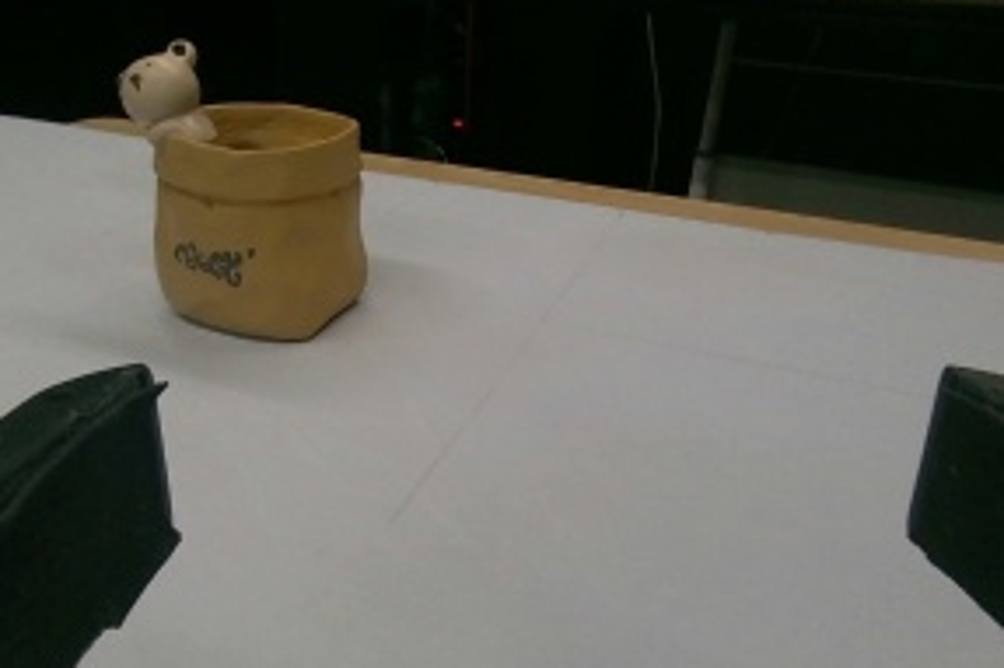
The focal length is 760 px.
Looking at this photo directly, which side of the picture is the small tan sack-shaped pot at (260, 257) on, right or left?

left

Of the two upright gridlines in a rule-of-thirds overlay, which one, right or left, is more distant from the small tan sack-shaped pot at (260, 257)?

right

